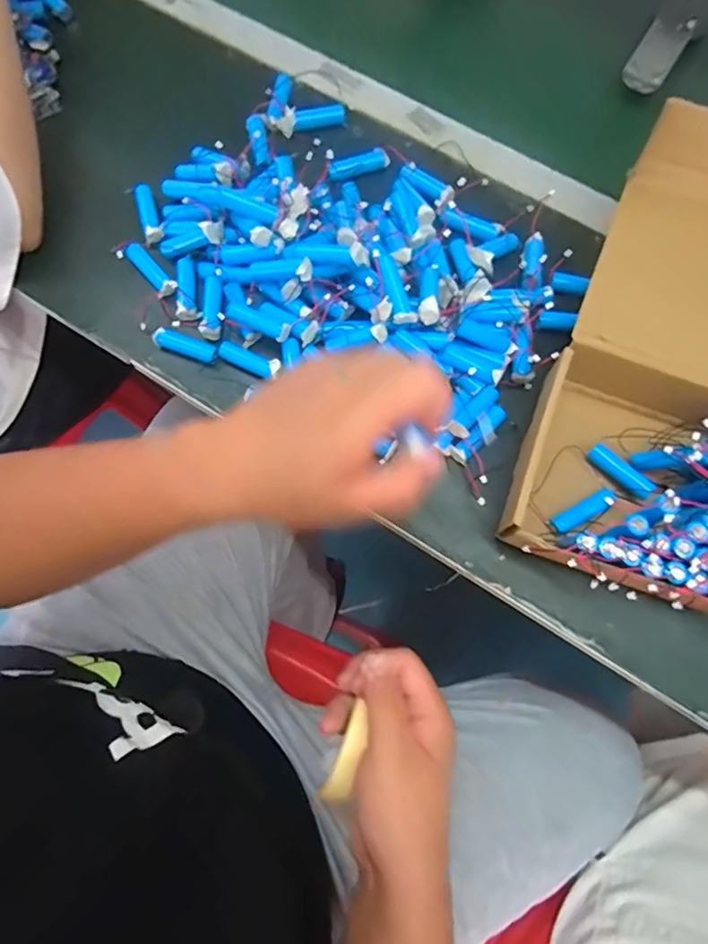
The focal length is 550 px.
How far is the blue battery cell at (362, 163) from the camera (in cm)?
47.6
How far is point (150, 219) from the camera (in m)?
0.459
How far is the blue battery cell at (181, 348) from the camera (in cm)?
43.3
